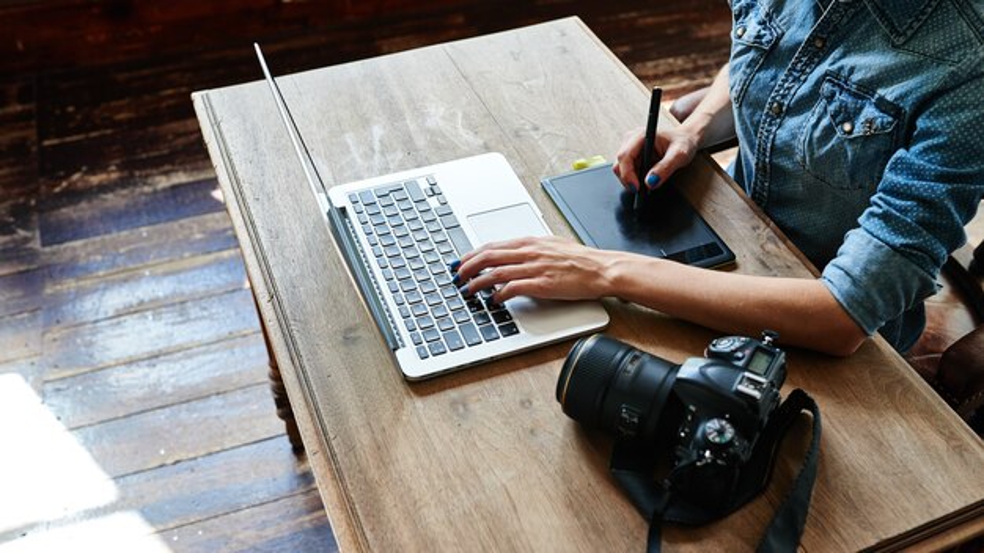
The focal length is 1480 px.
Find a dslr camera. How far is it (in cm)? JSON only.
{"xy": [679, 406], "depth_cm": 133.6}
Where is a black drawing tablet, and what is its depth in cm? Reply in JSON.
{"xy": [634, 228], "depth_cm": 158.8}
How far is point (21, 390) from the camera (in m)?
2.22
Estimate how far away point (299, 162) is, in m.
1.66
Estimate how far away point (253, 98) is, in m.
1.76
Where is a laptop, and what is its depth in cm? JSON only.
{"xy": [423, 249], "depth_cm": 154.5}
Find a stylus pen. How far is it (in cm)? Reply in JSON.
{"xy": [648, 146], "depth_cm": 159.9}
